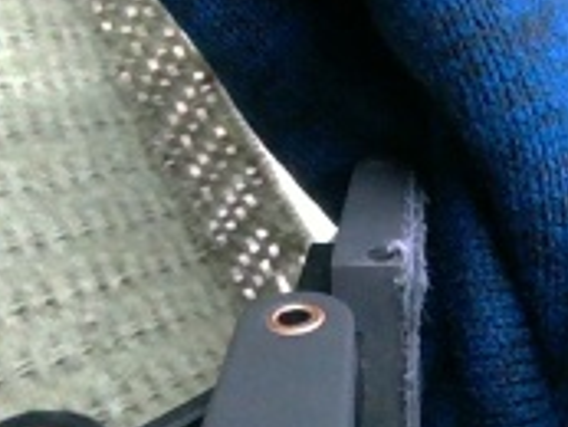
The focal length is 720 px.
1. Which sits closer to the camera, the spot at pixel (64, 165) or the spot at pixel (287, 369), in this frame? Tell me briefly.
That's the spot at pixel (287, 369).
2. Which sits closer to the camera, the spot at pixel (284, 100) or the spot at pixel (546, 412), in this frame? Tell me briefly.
That's the spot at pixel (546, 412).
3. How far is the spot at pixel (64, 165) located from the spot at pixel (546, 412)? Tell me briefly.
Looks like 0.271 meters.
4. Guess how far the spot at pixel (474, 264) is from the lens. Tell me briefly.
Around 0.087 meters.
